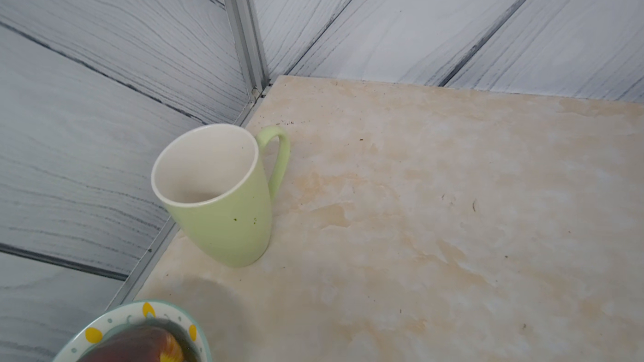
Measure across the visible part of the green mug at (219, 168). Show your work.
Real size ≈ 9.2 cm
Edge pixels: (200, 248), (230, 124)
Size in pixels = √((230 − 200)² + (248 − 124)²) = 128 px
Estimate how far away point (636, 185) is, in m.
0.272
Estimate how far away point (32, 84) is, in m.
0.257
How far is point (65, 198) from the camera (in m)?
0.294
